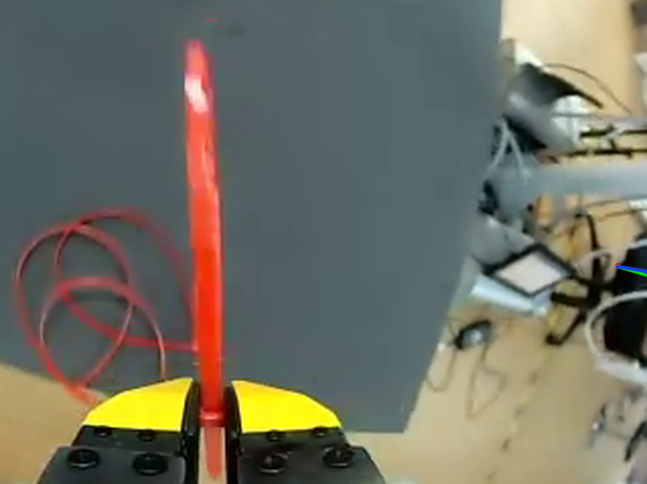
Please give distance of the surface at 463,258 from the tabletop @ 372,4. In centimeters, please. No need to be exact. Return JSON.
{"estimate_cm": 29}

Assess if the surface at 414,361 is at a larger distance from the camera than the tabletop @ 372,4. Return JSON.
{"estimate": true}

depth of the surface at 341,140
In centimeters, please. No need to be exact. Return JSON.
{"estimate_cm": 39}

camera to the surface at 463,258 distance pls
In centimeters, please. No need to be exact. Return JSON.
{"estimate_cm": 48}

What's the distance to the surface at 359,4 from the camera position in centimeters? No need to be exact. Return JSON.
{"estimate_cm": 39}

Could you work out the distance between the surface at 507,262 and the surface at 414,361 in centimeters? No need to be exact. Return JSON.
{"estimate_cm": 72}

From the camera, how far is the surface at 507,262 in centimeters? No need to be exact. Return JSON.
{"estimate_cm": 106}

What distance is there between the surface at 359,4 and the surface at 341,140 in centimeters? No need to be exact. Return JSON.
{"estimate_cm": 15}

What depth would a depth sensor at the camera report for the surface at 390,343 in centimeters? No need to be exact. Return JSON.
{"estimate_cm": 44}

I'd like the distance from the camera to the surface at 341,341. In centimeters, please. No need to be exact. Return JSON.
{"estimate_cm": 41}

